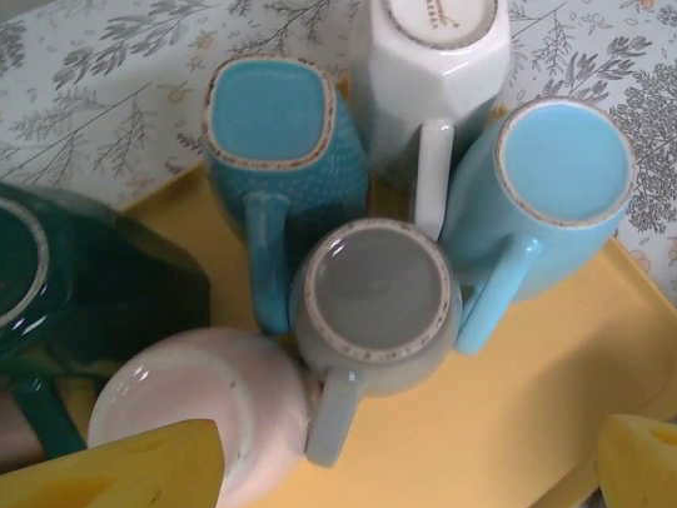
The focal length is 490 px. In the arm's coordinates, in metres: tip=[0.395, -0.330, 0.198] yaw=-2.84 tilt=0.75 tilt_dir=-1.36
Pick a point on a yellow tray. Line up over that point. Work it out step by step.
Yellow tray: at (461, 467)
Where the gripper would land: (383, 419)
Offset right in the image ≈ 0.041 m
Offset up in the image ≈ -0.025 m
Image right, in the arm's axes = (cos(yaw), sin(yaw)) = (cos(-2.84), sin(-2.84)) = (-0.955, -0.297)
Image up, in the arm's axes = (-sin(yaw), cos(yaw)) = (0.297, -0.955)
Move = offset right * image right + offset up * image up = 0.041 * (-0.955, -0.297) + (-0.025) * (0.297, -0.955) = (-0.047, 0.012) m
Target = tip + move = (0.395, -0.330) + (-0.047, 0.012) = (0.348, -0.318) m
Length of the move = sqrt((-0.047)^2 + 0.012^2) = 0.049 m
Lined up already (within 0.02 m)? 0.049 >= 0.02, so no
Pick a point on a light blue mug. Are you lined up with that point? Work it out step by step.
Light blue mug: at (541, 188)
Where the gripper would land: (383, 419)
Offset right in the image ≈ 0.057 m
Offset up in the image ≈ 0.087 m
Image right, in the arm's axes = (cos(yaw), sin(yaw)) = (cos(-2.84), sin(-2.84)) = (-0.955, -0.297)
Image up, in the arm's axes = (-sin(yaw), cos(yaw)) = (0.297, -0.955)
Move = offset right * image right + offset up * image up = 0.057 * (-0.955, -0.297) + 0.087 * (0.297, -0.955) = (-0.029, -0.100) m
Target = tip + move = (0.395, -0.330) + (-0.029, -0.100) = (0.366, -0.430) m
Length of the move = sqrt((-0.029)^2 + (-0.100)^2) = 0.104 m
Lined up (within 0.02 m)? 0.104 >= 0.02, so no
